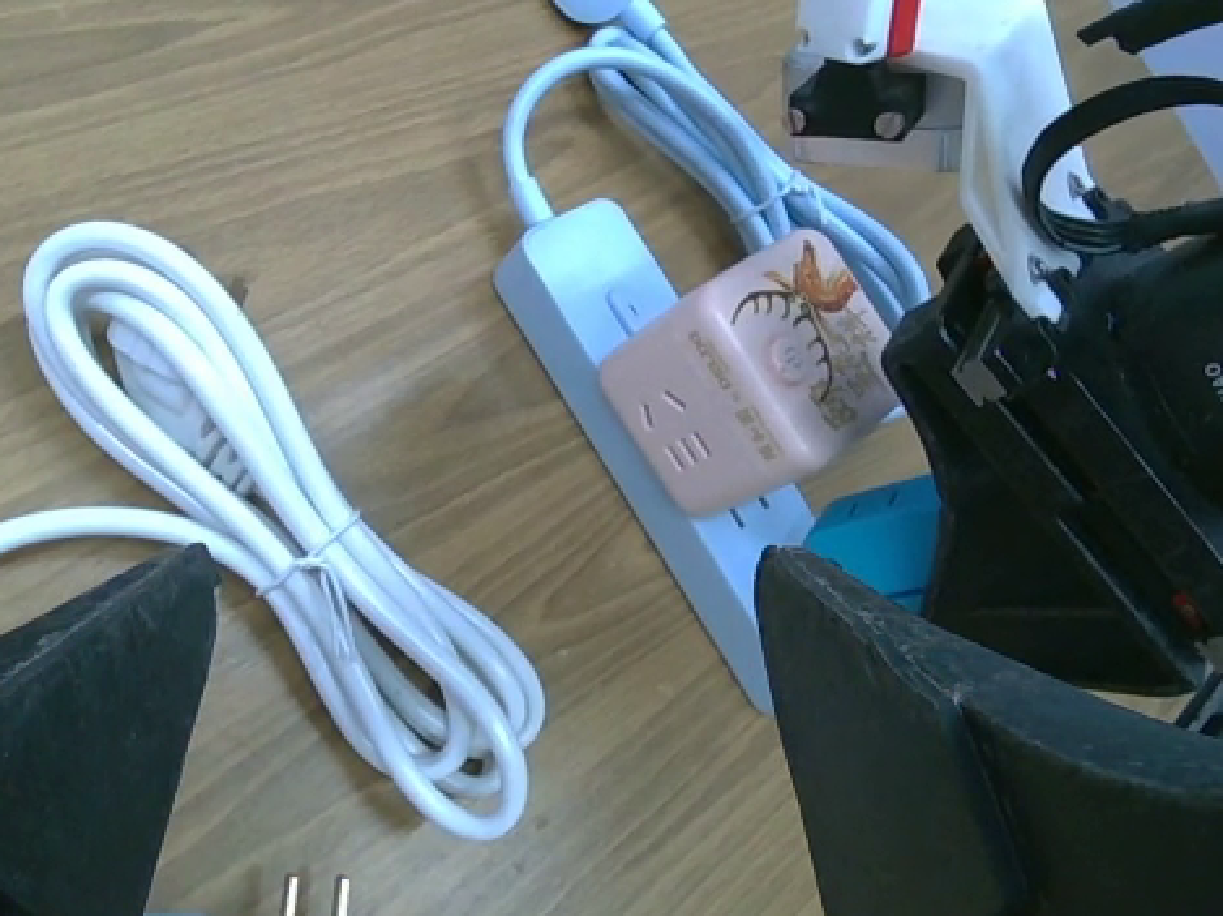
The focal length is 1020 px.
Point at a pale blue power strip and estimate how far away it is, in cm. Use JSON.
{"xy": [580, 283], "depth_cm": 31.4}
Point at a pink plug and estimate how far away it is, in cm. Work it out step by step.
Position in the image: (754, 379)
Opposite edges: (642, 453), (869, 308)
Span in pixels = sqrt((869 - 642)**2 + (453 - 308)**2) = 269 px
Actual span ~ 7.4 cm
Depth = focal length * actual span / span in pixels = 1020 * 7.4 / 269 = 28.1 cm
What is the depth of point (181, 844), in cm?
24.4
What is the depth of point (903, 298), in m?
0.369
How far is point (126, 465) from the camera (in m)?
0.254
